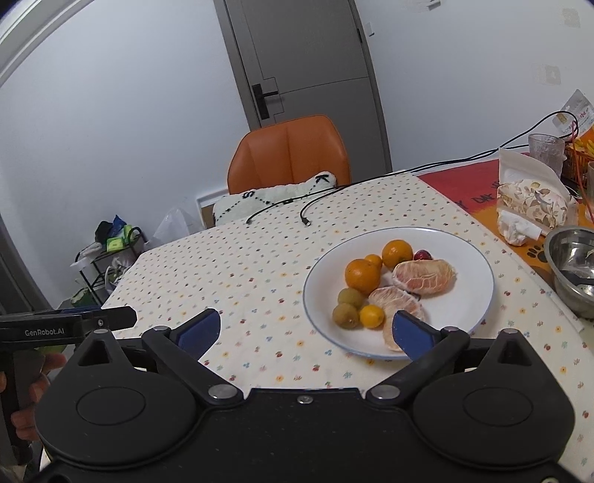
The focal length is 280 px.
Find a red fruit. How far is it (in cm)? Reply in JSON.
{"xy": [422, 255], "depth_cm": 31.4}
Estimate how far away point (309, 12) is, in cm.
130.5
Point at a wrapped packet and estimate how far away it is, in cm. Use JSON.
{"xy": [535, 207], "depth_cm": 30.8}
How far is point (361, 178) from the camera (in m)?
1.880
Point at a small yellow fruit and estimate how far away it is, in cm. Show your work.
Location: (372, 316)
Opposite edges: (359, 316), (385, 316)
Span in pixels = 385 − 359 = 26 px
Actual span ≈ 2.6 cm
Depth = focal length × actual span ÷ span in pixels = 280 × 2.6 ÷ 26 = 28.0 cm
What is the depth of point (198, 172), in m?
1.712
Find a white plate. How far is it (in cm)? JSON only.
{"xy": [472, 297], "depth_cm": 24.6}
